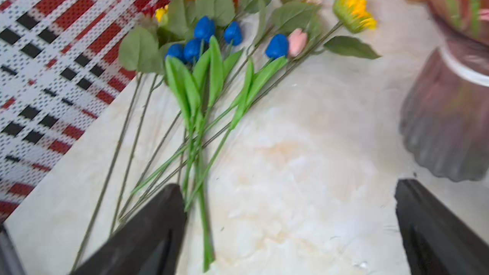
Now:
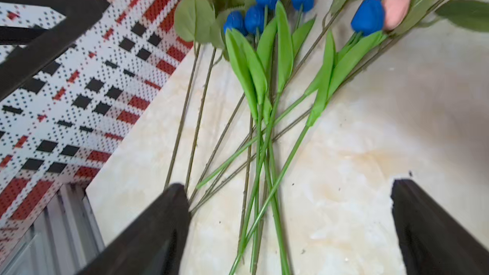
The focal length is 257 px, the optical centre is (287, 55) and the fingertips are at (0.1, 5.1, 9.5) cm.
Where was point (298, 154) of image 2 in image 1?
[221, 154]
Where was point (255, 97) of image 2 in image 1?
[189, 111]
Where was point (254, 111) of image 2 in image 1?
[187, 123]
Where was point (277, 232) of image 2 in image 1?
[201, 218]
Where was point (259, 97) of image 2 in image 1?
[193, 111]
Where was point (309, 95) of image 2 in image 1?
[234, 107]
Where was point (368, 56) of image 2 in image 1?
[278, 75]
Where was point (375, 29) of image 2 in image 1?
[280, 55]
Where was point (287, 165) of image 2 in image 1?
[211, 163]
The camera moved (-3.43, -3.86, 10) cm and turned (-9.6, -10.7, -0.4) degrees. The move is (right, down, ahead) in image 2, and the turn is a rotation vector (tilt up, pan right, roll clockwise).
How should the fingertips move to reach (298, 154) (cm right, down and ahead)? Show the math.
Match in image 1: (221, 154)
Lens distortion: small
Corrected for the turn = (221, 154) rotated by (9.6, 10.7, 0.4) degrees = (272, 105)
Parallax in y = 105 − 154 = -49 px
Pixels from centre = 105 − 55 = 50 px
Depth = (focal length × move down − pixels from centre × move ahead) ÷ parallax = (257 × (-3.86) − 50 × 10) ÷ (-49) = (-992.02 − 500) ÷ (-49) = -1492.02 ÷ (-49) = 30.4 cm
Right of the camera ≈ 1.2 cm
Down from the camera ≈ 10.9 cm
From the fingertips = (right, down, depth) − fingertips = (1.2, 10.9, 30.4) − (0.1, 5.1, 9.5) = (1.1, 5.8, 20.9) cm
Between the fingers? no
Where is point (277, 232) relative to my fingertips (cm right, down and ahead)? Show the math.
Match in image 1: (201, 218)
Lens distortion: small
Corrected for the turn = (201, 218) rotated by (9.6, 10.7, 0.4) degrees = (256, 157)
Parallax in y = 157 − 232 = -75 px
Pixels from centre = 157 − 55 = 102 px
Depth = (focal length × move down − pixels from centre × move ahead) ÷ parallax = (257 × (-3.86) − 102 × 10) ÷ (-75) = (-992.02 − 1020) ÷ (-75) = -2012.02 ÷ (-75) = 26.8 cm
Right of the camera ≈ -1.1 cm
Down from the camera ≈ 17.2 cm
From the fingertips = (right, down, depth) − fingertips = (-1.1, 17.2, 26.8) − (0.1, 5.1, 9.5) = (-1.2, 12.1, 17.3) cm
Between the fingers? no
